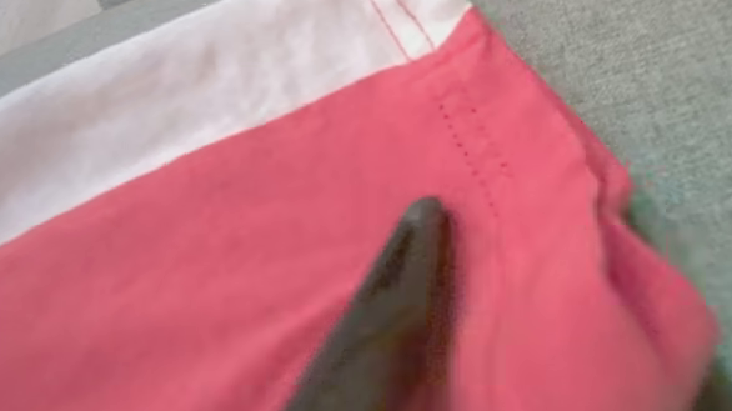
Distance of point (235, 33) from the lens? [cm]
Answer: About 16.3 cm.
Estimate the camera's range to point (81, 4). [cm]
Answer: I'd estimate 104.7 cm.
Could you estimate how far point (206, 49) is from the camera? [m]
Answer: Somewhere near 0.168 m.
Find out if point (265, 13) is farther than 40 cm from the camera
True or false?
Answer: False.
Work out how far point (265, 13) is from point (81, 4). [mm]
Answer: Somewhere around 1012 mm.
